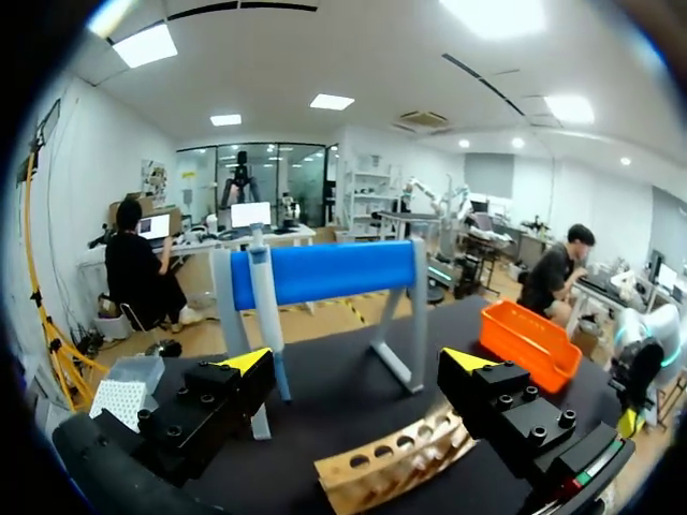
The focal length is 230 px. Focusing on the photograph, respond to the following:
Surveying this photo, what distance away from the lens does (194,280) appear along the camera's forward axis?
8.257 ft

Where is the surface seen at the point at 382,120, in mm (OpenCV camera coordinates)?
(556, -2960, 3842)

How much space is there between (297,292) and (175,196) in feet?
19.324

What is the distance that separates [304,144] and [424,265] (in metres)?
5.994

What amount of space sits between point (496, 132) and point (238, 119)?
4.872 meters

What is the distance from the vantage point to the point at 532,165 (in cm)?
363.4

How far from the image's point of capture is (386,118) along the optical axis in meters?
3.692

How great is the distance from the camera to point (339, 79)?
2215 mm

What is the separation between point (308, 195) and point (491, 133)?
4587 millimetres

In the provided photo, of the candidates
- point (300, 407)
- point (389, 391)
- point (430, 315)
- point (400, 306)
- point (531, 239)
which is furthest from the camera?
point (531, 239)

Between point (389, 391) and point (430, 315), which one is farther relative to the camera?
point (430, 315)

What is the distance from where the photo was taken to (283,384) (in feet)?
0.836

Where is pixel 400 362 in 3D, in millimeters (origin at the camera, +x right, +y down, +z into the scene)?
(96, 195, 441)

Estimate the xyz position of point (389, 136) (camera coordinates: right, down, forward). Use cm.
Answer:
(78.1, -300.7, 453.4)

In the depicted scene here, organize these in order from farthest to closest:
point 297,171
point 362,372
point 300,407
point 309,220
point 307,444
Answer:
1. point 309,220
2. point 297,171
3. point 362,372
4. point 300,407
5. point 307,444

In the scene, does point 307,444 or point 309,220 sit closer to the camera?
point 307,444

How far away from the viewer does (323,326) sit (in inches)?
73.81

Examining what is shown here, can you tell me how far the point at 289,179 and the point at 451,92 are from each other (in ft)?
14.312

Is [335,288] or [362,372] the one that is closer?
[335,288]

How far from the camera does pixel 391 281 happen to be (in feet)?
1.076

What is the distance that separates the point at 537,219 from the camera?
3221mm

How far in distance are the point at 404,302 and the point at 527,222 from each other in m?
3.130

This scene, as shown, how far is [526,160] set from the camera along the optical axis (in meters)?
3.740
